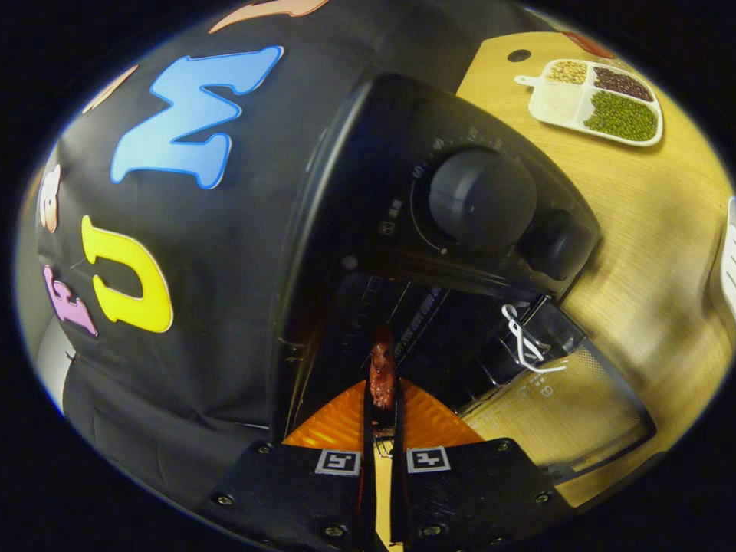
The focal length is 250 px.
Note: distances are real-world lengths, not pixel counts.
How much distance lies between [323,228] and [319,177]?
0.018 metres

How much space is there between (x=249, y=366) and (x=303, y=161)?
0.529m

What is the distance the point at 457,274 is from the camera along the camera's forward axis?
9.6 cm

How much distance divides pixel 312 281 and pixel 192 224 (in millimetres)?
421

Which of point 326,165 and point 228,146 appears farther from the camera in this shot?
point 228,146

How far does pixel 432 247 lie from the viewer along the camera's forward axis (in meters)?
0.085

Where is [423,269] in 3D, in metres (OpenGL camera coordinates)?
(0.021, 0.003, -0.090)

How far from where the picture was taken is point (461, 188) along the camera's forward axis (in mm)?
65

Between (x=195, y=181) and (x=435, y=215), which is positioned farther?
(x=195, y=181)

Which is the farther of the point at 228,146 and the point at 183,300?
the point at 183,300

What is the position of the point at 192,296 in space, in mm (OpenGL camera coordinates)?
(-370, -46, -417)

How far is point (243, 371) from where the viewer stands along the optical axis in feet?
1.716

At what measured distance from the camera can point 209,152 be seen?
11.80 inches

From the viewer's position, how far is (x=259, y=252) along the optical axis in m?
0.412

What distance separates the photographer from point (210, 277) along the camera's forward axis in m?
0.412

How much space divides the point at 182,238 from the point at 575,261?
1.751 ft

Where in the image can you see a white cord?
[526,345]

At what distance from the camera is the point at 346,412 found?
98mm

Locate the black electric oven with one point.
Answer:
(361, 230)
